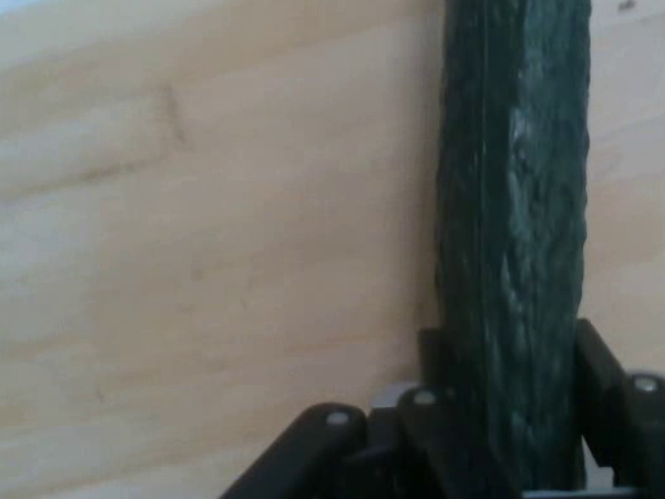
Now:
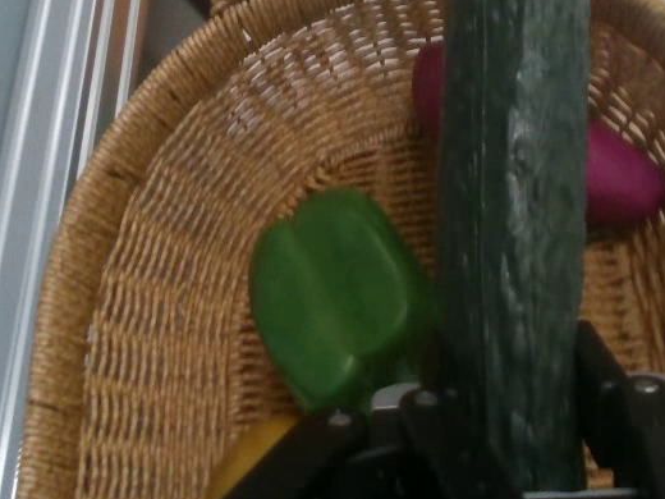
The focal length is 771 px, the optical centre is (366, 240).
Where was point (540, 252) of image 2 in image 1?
moved
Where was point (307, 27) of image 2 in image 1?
out of view
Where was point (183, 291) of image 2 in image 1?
out of view
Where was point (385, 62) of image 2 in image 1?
out of view
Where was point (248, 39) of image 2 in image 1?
out of view
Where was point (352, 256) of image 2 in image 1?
out of view
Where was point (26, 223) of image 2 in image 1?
out of view
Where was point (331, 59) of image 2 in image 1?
out of view
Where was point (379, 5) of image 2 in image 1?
out of view
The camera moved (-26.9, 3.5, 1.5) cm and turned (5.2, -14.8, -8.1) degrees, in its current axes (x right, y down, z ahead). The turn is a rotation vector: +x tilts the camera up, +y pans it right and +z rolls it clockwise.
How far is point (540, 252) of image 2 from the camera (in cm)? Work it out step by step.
Same point in image 1: it moved, so can't triangulate
Depth ≈ 15.8 cm
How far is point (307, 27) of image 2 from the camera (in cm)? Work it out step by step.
Same point in image 1: out of view, so can't triangulate
Depth ≈ 33.8 cm
